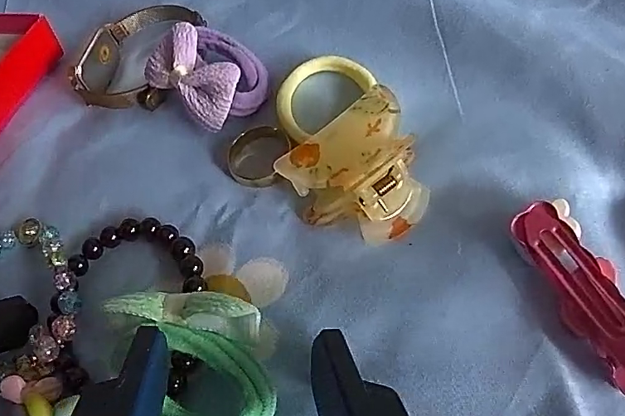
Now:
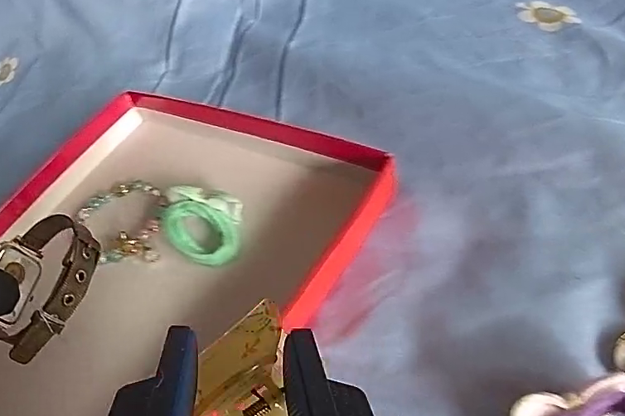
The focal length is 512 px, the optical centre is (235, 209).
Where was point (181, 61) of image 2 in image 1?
out of view
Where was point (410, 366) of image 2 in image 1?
[31, 195]
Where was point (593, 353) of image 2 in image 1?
[208, 157]
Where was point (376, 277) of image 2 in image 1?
[27, 125]
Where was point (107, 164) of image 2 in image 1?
out of view
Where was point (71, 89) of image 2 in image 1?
out of view
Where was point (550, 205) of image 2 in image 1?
hidden
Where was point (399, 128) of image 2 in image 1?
out of view
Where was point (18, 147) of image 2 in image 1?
out of view
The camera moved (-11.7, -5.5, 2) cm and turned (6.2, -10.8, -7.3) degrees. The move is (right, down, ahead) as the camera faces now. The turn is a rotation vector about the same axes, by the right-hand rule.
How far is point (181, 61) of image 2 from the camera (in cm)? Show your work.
In image 1: out of view, so can't triangulate
Depth by eye ≈ 45.1 cm
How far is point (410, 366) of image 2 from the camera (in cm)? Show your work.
In image 1: (31, 195)
Lens distortion: too large to triangulate
Depth by eye ≈ 19.3 cm
